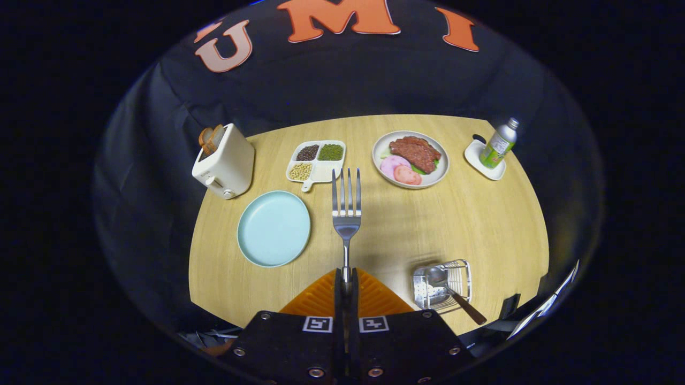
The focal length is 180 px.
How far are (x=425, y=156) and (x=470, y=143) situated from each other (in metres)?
0.227

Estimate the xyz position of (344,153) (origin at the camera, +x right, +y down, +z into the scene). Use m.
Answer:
(-0.008, -0.143, 0.465)

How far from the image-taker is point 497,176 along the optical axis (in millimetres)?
353

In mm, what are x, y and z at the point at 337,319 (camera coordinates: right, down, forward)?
(-5, 68, 68)

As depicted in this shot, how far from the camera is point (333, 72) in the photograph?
1.498 ft

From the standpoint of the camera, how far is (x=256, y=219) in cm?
40.0

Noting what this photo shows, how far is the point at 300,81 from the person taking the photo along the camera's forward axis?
48.9 centimetres

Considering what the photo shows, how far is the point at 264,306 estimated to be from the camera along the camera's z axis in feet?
0.964

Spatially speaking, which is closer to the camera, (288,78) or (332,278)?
(332,278)

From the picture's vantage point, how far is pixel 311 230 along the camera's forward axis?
37.6cm

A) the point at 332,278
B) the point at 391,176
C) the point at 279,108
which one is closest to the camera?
the point at 332,278

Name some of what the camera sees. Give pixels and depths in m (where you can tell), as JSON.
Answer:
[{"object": "wire cutlery holder", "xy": [465, 270]}, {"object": "fork", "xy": [347, 225], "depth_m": 0.148}, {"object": "spoon", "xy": [441, 280], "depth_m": 0.262}]

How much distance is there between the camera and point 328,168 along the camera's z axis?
44.8cm

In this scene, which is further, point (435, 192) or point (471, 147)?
point (471, 147)

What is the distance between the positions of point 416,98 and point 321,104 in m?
0.375

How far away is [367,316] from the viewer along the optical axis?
7.1cm

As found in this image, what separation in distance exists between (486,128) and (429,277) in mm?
652

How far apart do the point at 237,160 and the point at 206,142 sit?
5.01 inches
